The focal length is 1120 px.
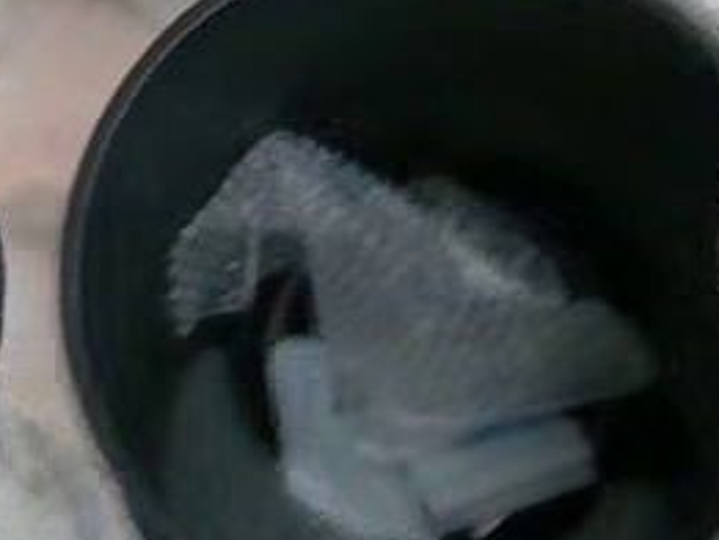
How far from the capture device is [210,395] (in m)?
0.589

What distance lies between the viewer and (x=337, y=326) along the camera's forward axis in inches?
23.88

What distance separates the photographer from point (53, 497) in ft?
2.283

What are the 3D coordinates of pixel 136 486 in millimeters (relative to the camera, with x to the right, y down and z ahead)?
(-87, 83, 431)

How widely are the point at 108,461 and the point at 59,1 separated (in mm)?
456

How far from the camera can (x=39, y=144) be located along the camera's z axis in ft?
2.485

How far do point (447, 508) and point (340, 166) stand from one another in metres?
0.207

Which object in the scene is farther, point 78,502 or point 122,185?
point 78,502

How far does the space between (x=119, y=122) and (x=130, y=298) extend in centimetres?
8.8

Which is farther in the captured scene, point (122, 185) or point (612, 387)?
point (612, 387)

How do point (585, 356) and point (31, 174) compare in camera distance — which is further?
point (31, 174)

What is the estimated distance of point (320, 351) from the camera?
67.4cm

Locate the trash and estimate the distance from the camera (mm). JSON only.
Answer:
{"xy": [414, 331], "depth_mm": 592}

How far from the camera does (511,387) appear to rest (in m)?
0.603

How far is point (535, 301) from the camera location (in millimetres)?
591

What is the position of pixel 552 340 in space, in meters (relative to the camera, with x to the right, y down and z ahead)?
(0.097, 0.035, 0.593)

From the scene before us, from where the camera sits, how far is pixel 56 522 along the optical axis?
0.692 meters

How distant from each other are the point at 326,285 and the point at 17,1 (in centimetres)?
36.6
